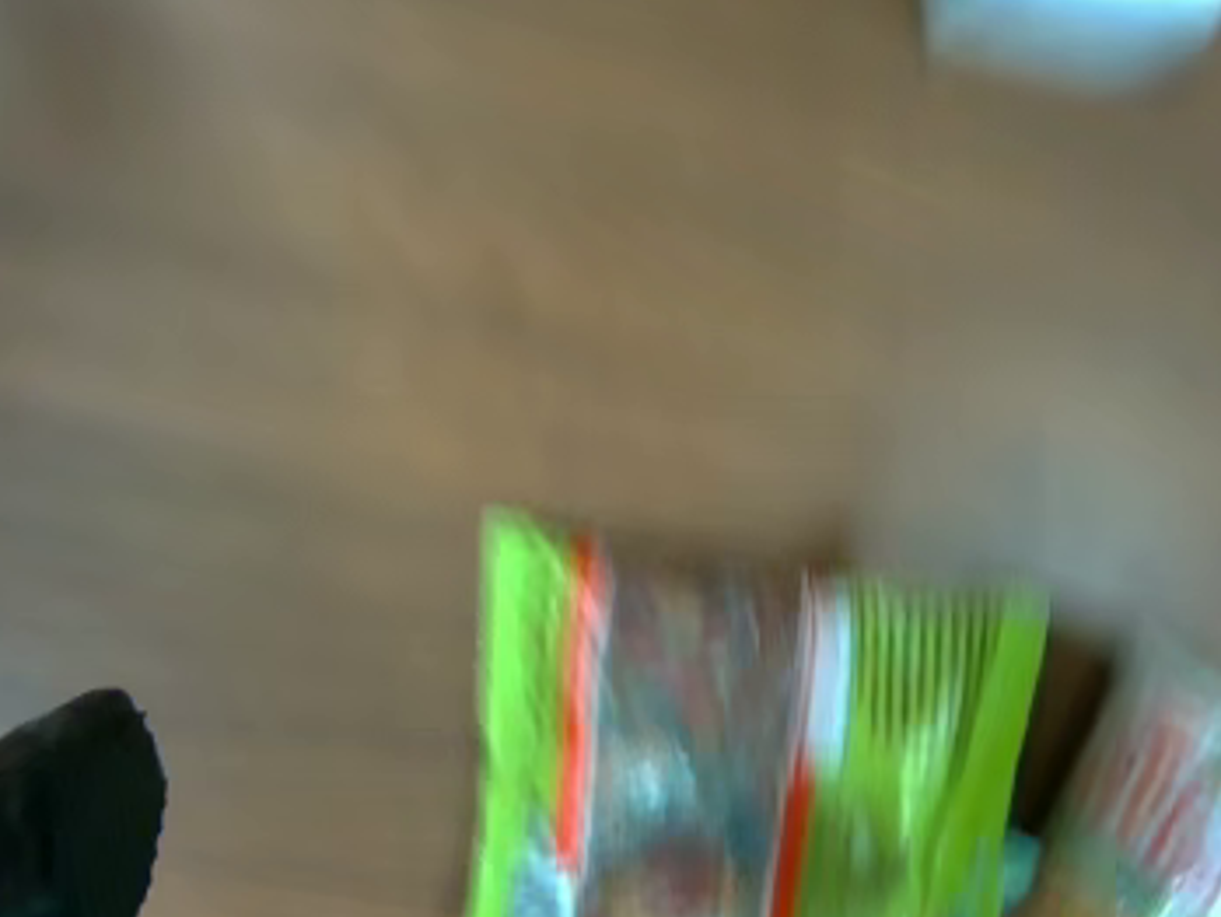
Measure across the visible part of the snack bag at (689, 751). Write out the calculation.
Actual size ≈ 16.6 cm
Opposite edges: (486, 743), (1013, 766)
Size in the image = √((1013 - 486)² + (766 - 743)²) = 528 px
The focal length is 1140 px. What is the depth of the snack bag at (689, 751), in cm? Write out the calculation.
Depth = focal length · actual size / size in the image = 1140 · 16.6 / 528 = 35.8 cm
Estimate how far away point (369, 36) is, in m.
0.33
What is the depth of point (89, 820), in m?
0.09
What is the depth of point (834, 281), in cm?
37.5
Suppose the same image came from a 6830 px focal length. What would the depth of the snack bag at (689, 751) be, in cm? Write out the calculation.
Depth = focal length · actual size / size in the image = 6830 · 16.6 / 528 = 214.7 cm
